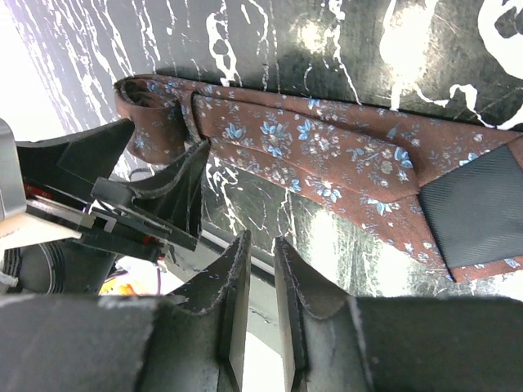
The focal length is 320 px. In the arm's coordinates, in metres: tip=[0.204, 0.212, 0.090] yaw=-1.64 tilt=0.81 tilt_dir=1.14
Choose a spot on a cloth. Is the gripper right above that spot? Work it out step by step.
Cloth: pixel (360, 159)
Going straight down, the gripper lands at: (342, 184)
Error right in the picture ~ 0.010 m
Error up in the picture ~ 0.021 m
Picture right, in the arm's axes = (cos(yaw), sin(yaw)) = (cos(-1.64), sin(-1.64)) = (-0.069, -0.998)
Picture up, in the arm's axes = (-sin(yaw), cos(yaw)) = (0.998, -0.069)
Move = error right * picture right + error up * picture up = 0.010 * (-0.069, -0.998) + 0.021 * (0.998, -0.069) = (0.020, -0.011) m
Goal = tip + move = (0.204, 0.212) + (0.020, -0.011) = (0.224, 0.201) m
Distance to move = sqrt(0.020**2 + (-0.011)**2) = 0.023 m
Lined up (within 0.02 m)? 0.023 >= 0.02, so no
